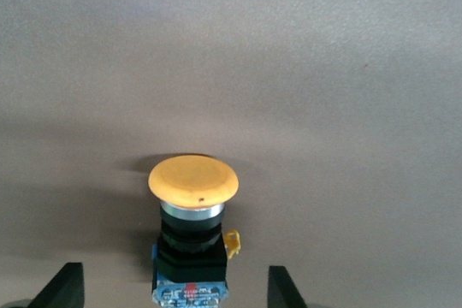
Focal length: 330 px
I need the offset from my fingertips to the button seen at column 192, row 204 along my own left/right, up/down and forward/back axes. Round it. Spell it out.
zero inches right, then two inches up, then one inch back
